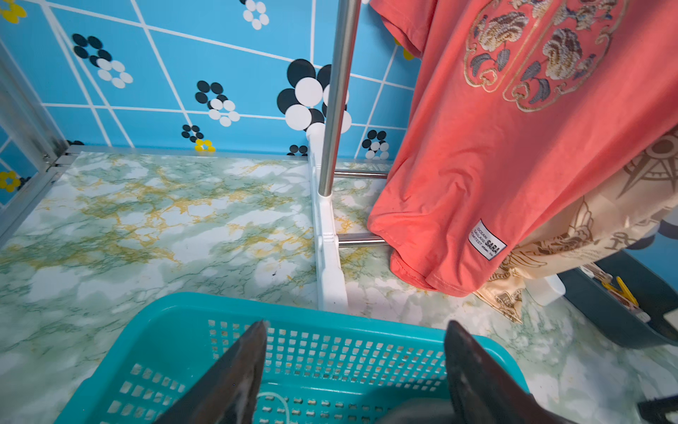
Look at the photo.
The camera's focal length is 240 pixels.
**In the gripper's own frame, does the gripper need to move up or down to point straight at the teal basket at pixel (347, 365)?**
down

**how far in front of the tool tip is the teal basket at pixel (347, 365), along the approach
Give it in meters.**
0.089

